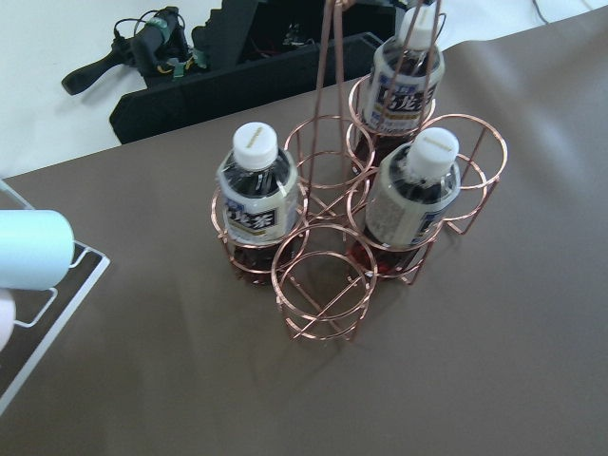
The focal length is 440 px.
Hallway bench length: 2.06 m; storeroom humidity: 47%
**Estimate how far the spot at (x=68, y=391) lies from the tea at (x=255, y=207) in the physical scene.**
29.5 cm

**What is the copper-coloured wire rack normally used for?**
Holding bottles or cups

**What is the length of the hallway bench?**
The hallway bench is 2.06 m long.

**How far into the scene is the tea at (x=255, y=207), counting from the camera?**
35.3 cm

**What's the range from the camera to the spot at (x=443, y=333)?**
45.4 cm

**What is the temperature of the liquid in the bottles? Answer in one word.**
Unknown

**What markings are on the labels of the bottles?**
The labels have large dark characters printed on a pale background.

